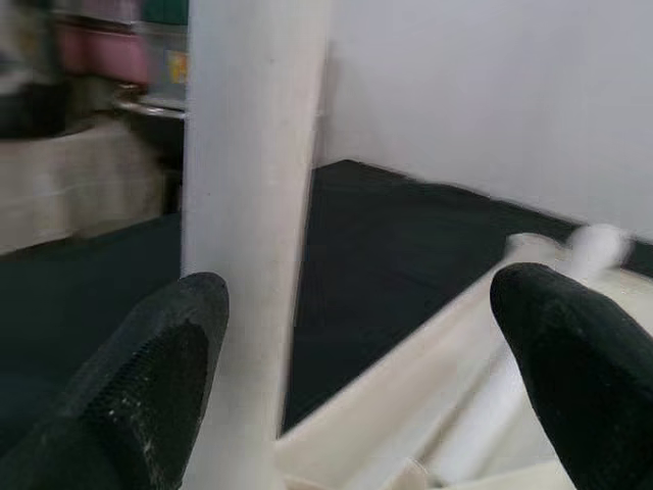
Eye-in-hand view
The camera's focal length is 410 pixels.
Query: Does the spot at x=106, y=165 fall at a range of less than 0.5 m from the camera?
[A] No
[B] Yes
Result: [A] No
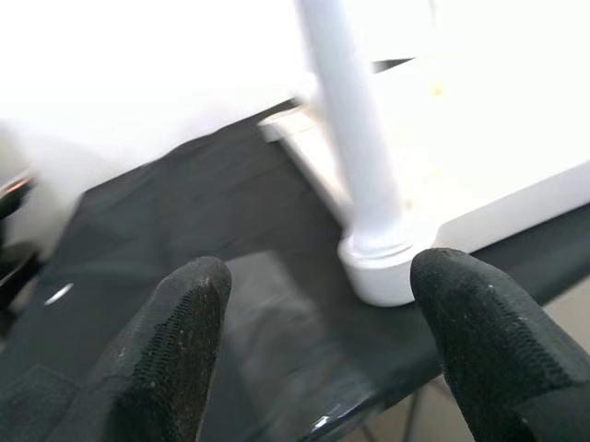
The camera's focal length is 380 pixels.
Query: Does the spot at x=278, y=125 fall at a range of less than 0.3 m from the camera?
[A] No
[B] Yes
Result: [A] No
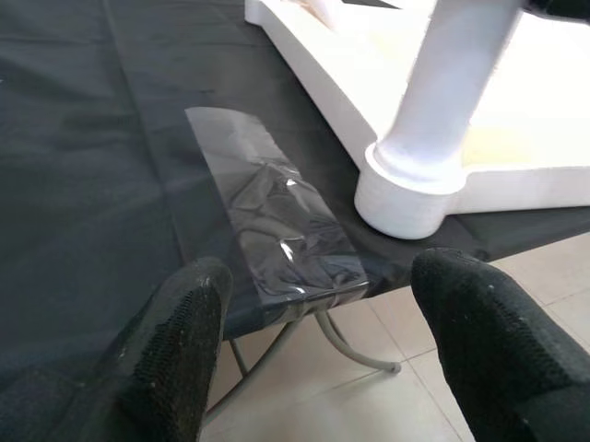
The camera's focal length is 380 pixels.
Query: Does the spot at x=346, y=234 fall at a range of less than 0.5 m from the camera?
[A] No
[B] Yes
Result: [B] Yes
